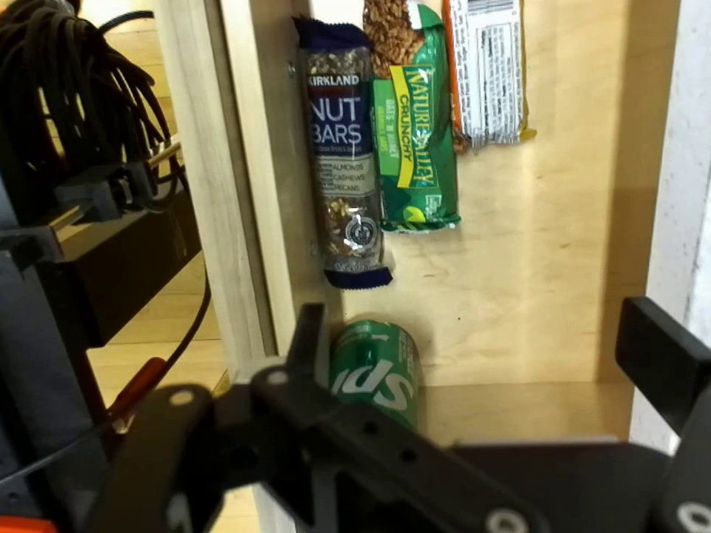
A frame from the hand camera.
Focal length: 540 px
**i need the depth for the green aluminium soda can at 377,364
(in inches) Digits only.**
12.4

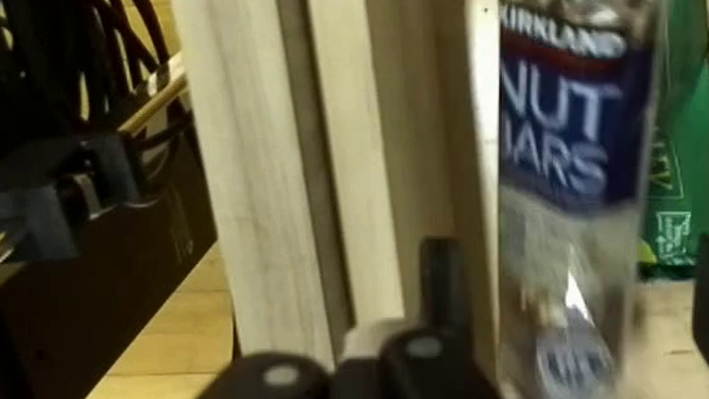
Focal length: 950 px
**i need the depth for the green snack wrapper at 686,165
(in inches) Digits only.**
9.5

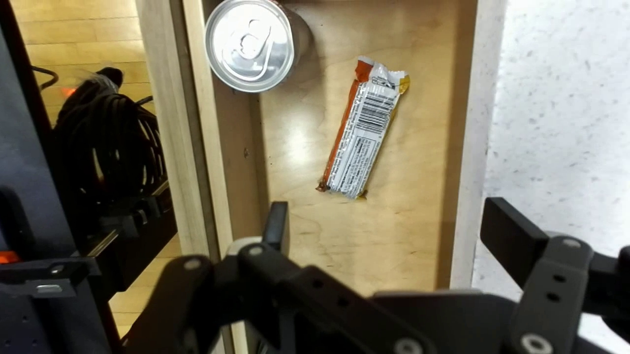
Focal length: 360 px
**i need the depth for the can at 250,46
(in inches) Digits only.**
8.3

